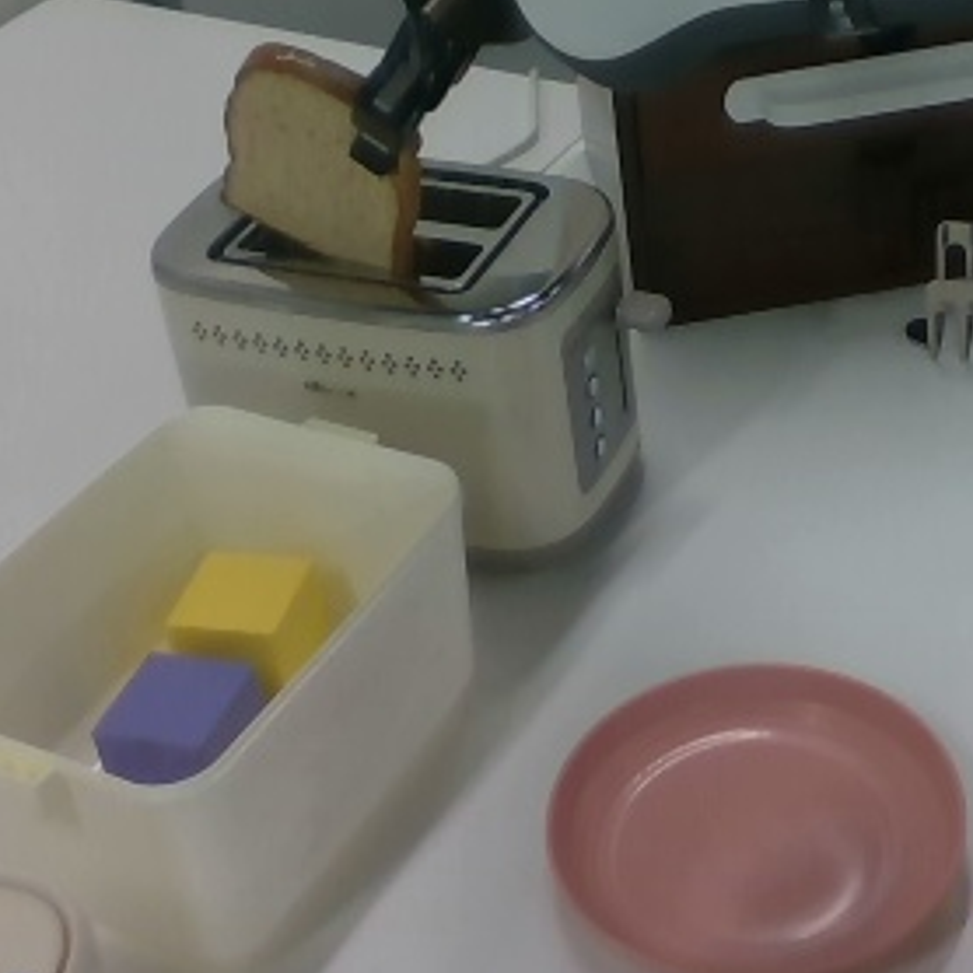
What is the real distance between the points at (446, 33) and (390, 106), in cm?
4.3
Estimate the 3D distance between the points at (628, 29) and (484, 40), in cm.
20.4
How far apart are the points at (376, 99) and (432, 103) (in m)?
0.05
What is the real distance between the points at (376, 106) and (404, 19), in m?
0.05
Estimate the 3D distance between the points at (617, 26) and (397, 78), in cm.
22.6
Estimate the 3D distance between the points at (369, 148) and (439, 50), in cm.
10.2
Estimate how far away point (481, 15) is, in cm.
95.8
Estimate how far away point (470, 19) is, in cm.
95.9
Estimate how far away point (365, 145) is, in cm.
105.8
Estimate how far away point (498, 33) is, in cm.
96.8
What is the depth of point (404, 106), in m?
0.98
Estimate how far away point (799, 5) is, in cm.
74.9
